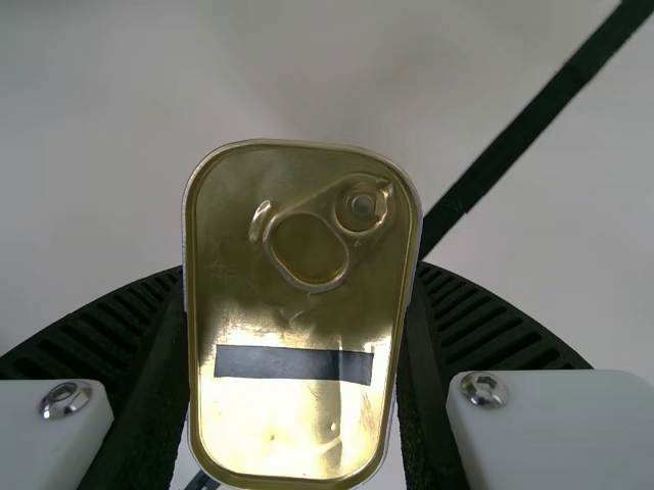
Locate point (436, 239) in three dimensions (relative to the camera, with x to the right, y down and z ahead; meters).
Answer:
(0.067, -0.003, 0.248)

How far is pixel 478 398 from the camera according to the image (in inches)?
2.42

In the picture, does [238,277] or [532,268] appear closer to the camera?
[238,277]

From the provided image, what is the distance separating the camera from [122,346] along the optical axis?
82 mm

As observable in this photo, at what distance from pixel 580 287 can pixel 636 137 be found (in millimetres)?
98

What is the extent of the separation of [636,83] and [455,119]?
111mm

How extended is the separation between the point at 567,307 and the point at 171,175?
263mm

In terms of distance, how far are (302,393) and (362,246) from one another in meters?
0.04

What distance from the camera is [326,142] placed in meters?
0.24

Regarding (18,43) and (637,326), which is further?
(637,326)

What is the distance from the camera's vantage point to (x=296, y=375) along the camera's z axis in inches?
3.89

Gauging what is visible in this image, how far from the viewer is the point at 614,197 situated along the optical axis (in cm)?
24.8

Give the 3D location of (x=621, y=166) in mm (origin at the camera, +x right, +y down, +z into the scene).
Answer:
(181, -48, 245)

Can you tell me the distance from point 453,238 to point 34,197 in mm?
254

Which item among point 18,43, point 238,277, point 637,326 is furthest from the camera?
point 637,326

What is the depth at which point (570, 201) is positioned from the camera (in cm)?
24.7

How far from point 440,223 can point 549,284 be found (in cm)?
8.2

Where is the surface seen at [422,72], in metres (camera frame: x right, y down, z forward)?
(0.055, -0.100, 0.233)

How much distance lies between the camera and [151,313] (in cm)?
9.3

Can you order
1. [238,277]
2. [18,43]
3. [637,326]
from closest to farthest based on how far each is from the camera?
[238,277] < [18,43] < [637,326]

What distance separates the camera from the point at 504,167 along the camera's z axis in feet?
0.80

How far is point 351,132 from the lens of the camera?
0.776ft
